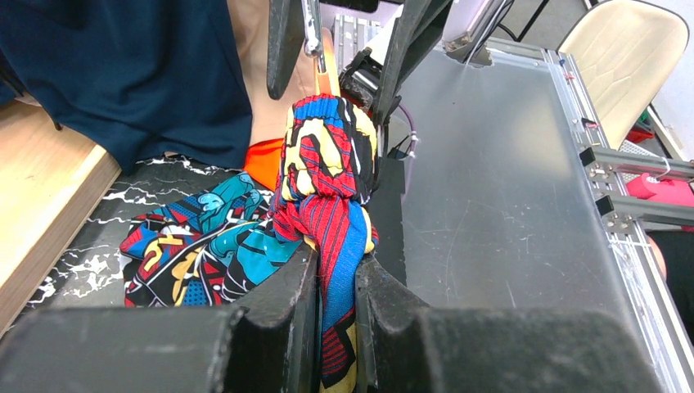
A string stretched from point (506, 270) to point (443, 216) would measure 127mm.
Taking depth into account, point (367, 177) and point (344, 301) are 45mm apart.
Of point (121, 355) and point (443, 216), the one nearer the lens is point (121, 355).
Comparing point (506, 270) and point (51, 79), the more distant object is point (506, 270).
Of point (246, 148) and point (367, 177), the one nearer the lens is point (367, 177).
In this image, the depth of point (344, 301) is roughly 102mm.
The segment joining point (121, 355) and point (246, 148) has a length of 507mm.
